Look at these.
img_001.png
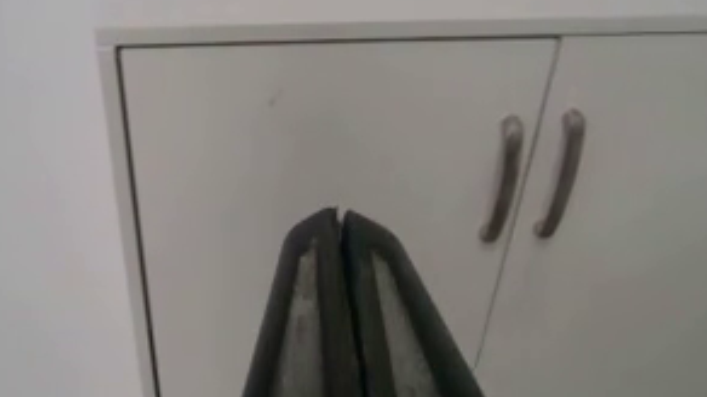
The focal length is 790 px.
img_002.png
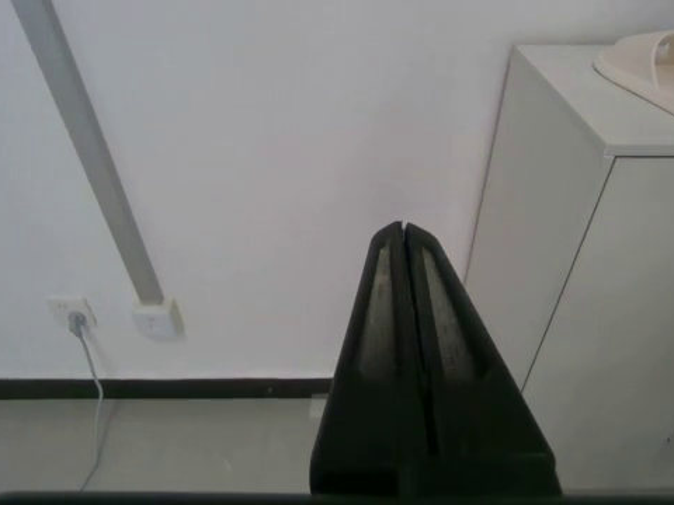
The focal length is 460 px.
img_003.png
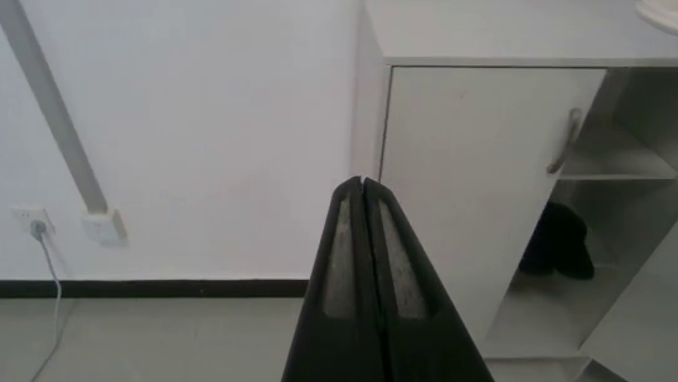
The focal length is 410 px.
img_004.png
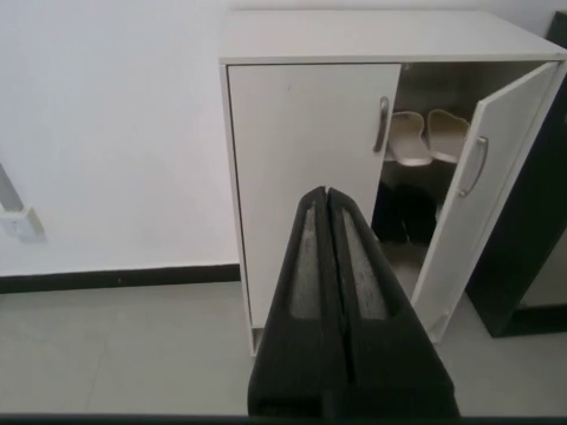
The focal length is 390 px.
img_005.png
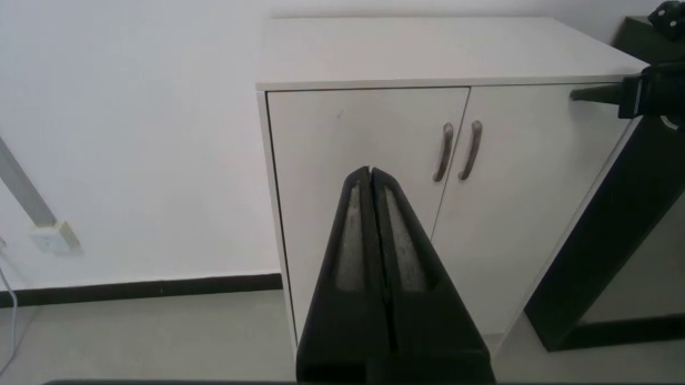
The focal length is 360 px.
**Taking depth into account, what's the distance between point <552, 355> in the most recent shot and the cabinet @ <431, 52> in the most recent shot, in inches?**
Approximately 33.0 inches

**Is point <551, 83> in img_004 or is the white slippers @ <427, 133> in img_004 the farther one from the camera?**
The white slippers @ <427, 133> in img_004

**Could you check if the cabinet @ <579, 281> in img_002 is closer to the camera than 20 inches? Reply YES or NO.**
YES

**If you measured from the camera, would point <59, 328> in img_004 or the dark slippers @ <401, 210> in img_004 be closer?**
The dark slippers @ <401, 210> in img_004

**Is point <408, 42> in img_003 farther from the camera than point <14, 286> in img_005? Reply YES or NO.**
NO

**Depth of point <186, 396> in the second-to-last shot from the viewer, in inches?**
Approximately 33.9 inches

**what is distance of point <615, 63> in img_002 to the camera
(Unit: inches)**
Approximately 15.8 inches

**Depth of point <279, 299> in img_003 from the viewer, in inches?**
Approximately 39.6 inches

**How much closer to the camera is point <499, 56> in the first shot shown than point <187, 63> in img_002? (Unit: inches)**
4.6 inches

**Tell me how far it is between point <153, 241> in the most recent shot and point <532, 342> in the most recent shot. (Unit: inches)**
Approximately 37.9 inches

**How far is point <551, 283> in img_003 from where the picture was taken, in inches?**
Approximately 36.1 inches

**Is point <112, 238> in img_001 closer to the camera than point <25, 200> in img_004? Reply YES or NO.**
YES

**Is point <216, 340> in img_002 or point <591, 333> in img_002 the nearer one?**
Point <591, 333> in img_002

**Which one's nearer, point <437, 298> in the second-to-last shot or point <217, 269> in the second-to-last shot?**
Point <437, 298> in the second-to-last shot

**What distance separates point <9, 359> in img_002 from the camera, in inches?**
Approximately 35.3 inches

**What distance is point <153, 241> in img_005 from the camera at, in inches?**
Approximately 33.0 inches

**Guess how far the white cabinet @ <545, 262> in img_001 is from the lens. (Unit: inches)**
Approximately 20.3 inches

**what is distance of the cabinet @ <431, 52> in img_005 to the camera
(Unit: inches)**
Approximately 17.8 inches

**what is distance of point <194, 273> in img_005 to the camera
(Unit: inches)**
Approximately 36.4 inches

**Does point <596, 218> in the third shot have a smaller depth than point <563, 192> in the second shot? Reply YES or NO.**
NO

